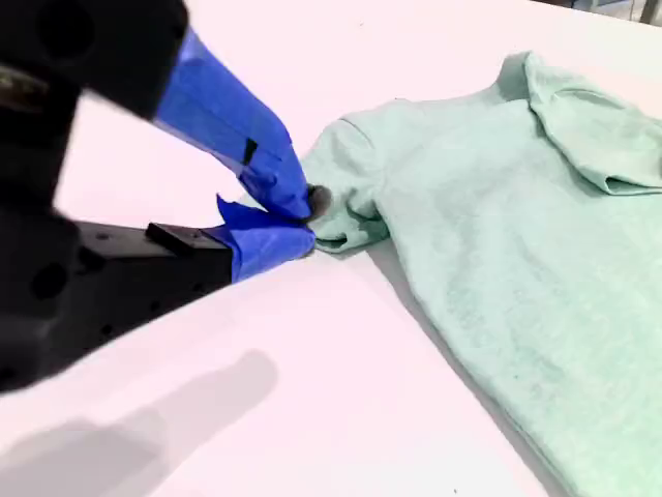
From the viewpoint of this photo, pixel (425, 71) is 0.377 m away.
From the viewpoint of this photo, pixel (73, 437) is 0.118 m away.
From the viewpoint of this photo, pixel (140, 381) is 0.132 m away.
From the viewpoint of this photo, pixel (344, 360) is 0.136 m away.
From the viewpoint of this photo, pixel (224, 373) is 0.133 m away.
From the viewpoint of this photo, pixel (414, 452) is 0.113 m away.
